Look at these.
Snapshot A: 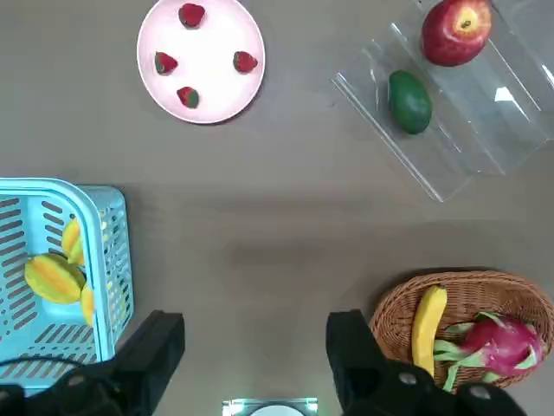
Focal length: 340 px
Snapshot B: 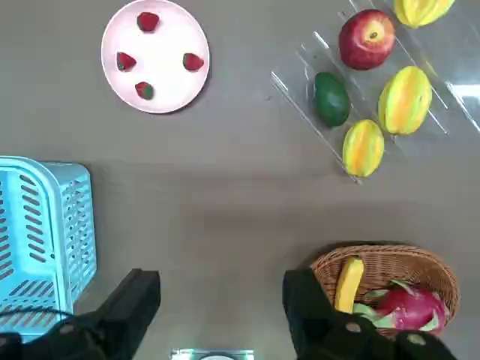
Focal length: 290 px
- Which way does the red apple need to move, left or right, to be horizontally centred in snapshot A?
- left
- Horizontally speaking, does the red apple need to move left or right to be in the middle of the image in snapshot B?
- left
